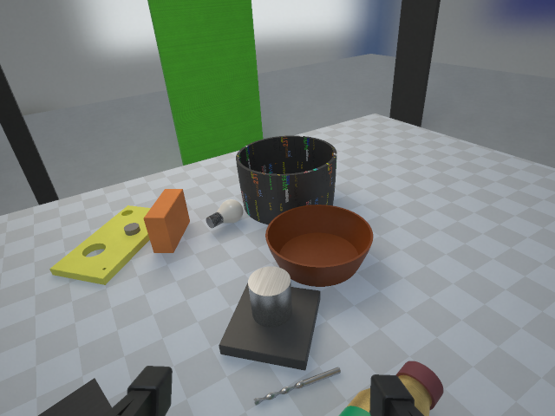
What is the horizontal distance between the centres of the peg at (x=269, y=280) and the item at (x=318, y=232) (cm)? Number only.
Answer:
10.4
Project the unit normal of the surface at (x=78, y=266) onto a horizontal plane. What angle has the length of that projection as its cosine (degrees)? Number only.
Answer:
90
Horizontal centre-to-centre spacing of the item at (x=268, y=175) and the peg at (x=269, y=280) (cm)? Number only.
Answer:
22.6
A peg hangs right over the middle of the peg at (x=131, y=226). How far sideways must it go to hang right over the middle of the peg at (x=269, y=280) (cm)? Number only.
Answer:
24.1
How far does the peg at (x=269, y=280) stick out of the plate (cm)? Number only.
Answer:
3.9
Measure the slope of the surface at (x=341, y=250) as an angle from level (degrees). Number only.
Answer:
0
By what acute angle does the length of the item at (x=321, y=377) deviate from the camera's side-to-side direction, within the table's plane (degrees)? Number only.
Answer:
20
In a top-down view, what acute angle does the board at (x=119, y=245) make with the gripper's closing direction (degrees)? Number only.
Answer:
75
